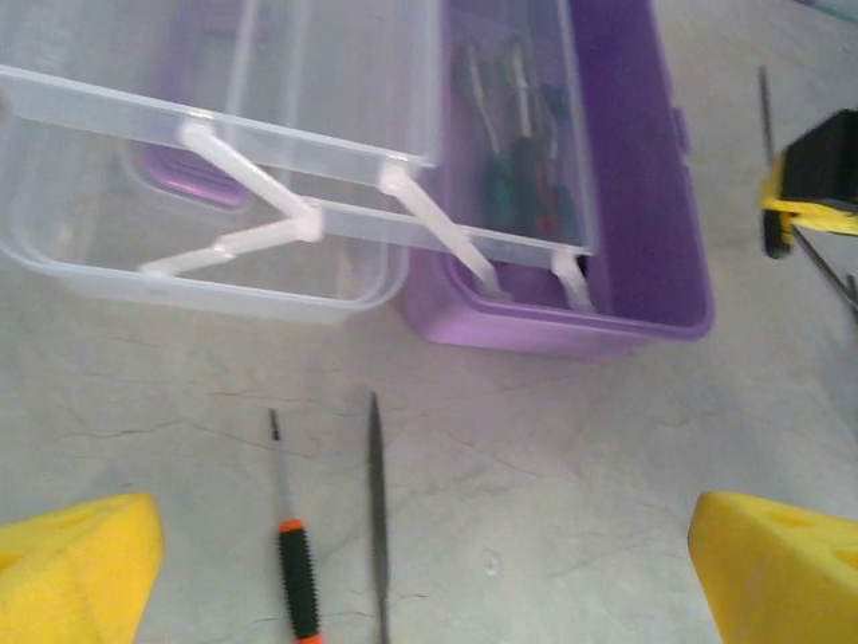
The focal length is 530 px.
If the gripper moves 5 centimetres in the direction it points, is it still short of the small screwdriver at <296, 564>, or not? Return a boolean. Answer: True
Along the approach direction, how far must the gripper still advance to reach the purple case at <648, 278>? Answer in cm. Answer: 21.6 centimetres
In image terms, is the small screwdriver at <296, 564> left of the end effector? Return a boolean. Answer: True
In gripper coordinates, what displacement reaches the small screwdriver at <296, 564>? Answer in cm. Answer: Left: 5.3 centimetres, down: 11.7 centimetres and forward: 8.7 centimetres
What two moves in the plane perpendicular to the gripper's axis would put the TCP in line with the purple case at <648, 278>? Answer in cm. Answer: Right: 13.1 centimetres and down: 3.7 centimetres
